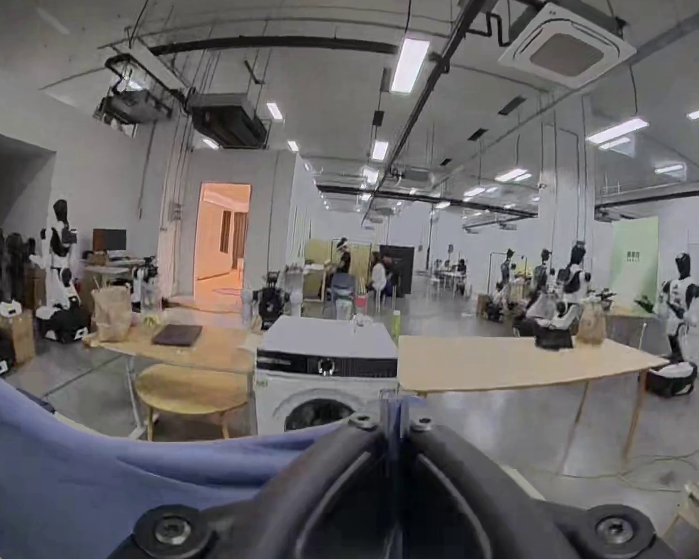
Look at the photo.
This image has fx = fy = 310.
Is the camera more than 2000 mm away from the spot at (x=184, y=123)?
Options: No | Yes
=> Yes
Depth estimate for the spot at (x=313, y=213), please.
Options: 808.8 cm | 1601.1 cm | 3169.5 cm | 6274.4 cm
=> 808.8 cm
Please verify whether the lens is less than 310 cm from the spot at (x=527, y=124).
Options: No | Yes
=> No
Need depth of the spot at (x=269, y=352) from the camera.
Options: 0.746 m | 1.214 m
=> 1.214 m
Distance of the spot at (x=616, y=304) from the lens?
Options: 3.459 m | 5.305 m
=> 3.459 m
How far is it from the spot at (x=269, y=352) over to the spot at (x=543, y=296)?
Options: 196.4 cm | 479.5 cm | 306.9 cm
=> 479.5 cm
